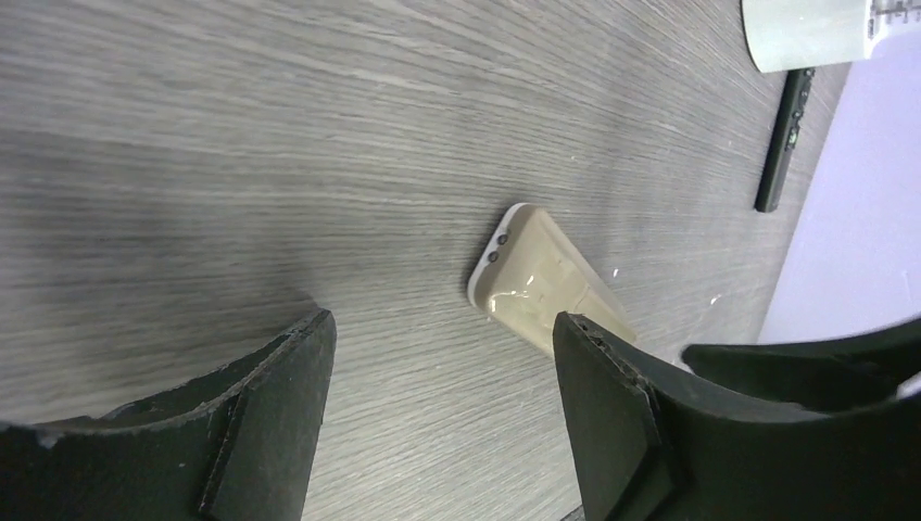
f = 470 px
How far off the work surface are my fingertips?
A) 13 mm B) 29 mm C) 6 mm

B) 29 mm

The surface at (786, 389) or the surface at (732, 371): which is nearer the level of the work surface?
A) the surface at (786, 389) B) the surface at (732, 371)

B) the surface at (732, 371)

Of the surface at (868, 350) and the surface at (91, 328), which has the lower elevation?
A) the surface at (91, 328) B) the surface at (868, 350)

A) the surface at (91, 328)

